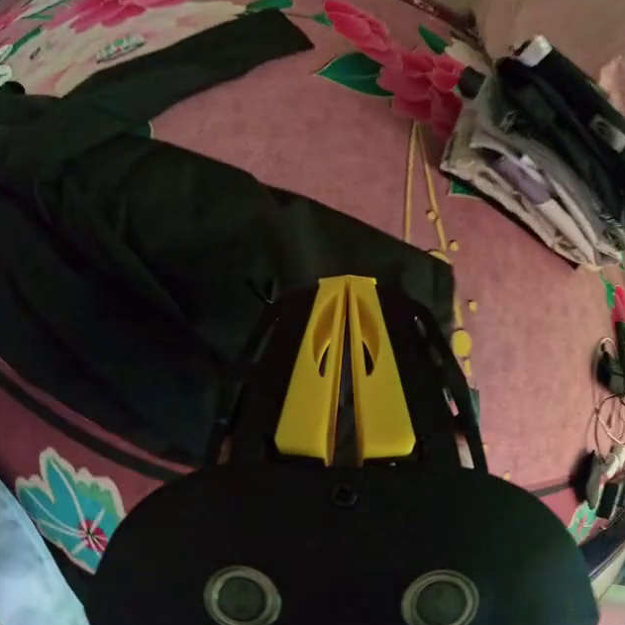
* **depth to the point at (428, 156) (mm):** 463
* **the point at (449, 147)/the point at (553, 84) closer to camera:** point at (553, 84)
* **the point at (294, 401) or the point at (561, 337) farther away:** point at (561, 337)
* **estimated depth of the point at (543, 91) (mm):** 234
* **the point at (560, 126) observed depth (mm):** 259
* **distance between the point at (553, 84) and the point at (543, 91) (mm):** 24
